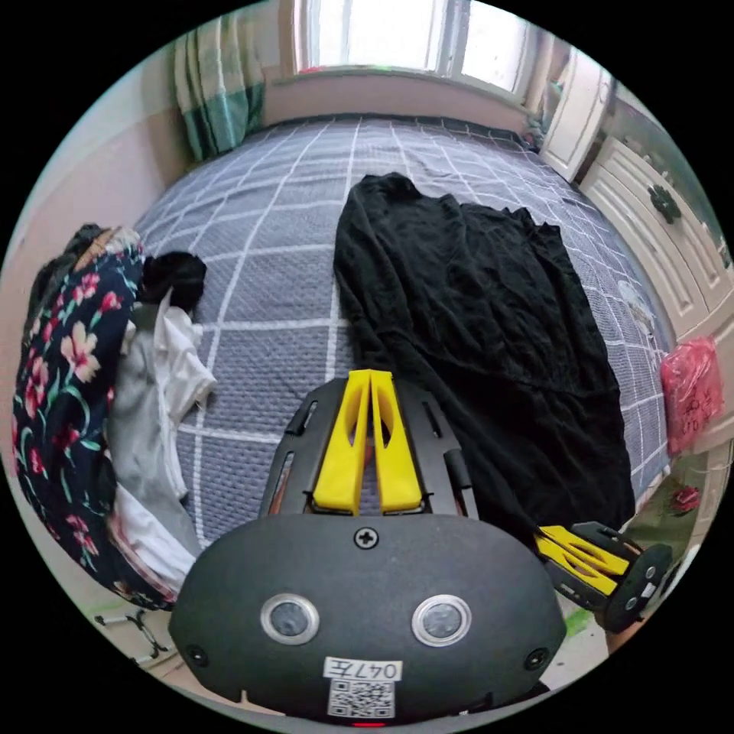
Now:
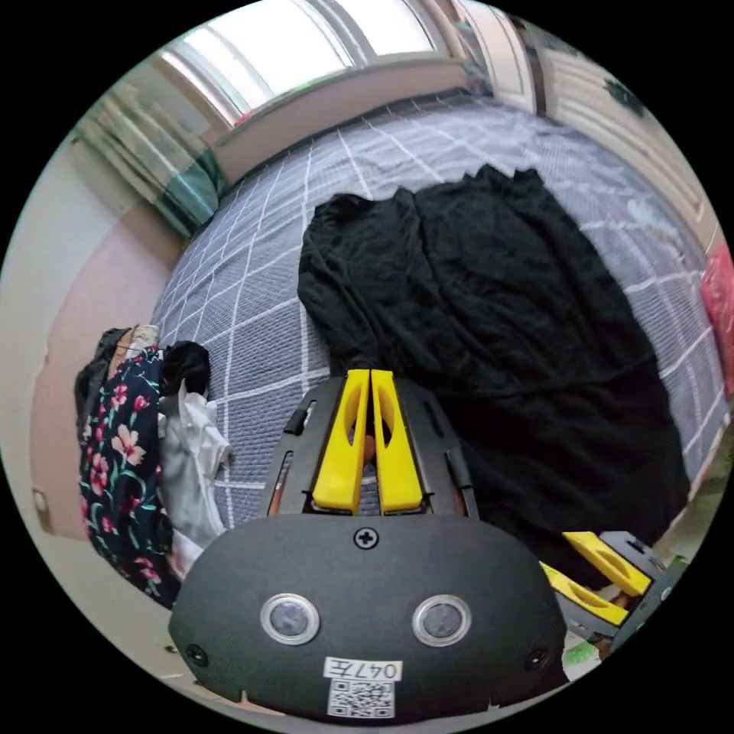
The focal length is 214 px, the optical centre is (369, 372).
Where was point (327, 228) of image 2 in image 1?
[380, 198]
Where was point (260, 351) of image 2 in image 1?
[277, 284]
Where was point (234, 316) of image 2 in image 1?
[249, 241]
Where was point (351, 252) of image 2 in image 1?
[397, 227]
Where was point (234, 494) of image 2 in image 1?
[207, 444]
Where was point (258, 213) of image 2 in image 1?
[292, 159]
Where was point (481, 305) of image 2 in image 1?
[508, 311]
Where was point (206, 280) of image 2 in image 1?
[214, 201]
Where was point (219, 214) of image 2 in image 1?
[241, 148]
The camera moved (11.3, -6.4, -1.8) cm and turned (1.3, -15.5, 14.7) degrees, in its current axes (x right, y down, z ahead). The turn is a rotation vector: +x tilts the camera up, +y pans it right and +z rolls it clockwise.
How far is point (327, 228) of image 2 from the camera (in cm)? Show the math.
In image 1: (380, 198)
Lens distortion: too large to triangulate
Depth ≈ 38.3 cm
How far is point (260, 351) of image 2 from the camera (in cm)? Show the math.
In image 1: (277, 284)
Lens distortion: too large to triangulate
Depth ≈ 36.5 cm
